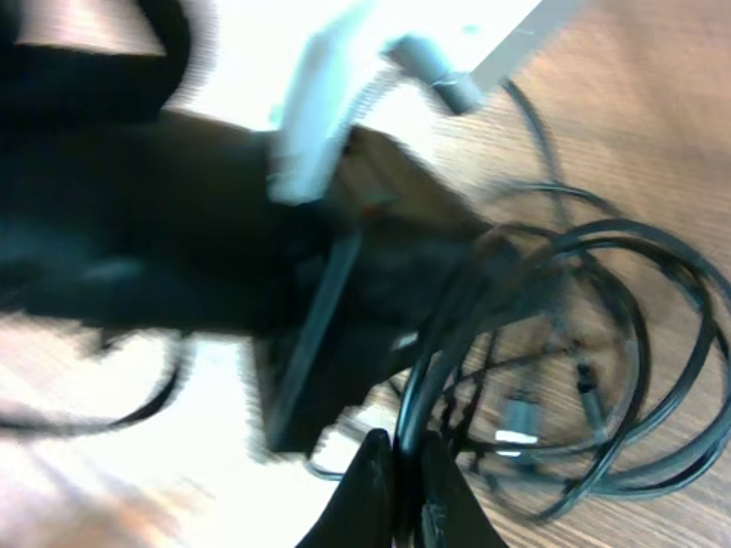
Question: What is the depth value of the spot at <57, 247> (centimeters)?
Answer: 9.6 cm

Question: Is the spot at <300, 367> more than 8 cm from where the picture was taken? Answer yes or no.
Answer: Yes

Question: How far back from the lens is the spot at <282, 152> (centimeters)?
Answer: 11.4 cm

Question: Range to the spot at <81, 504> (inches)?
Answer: 14.3 in

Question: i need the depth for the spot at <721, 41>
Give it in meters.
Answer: 0.196 m

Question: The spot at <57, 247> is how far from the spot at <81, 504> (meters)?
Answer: 0.346 m

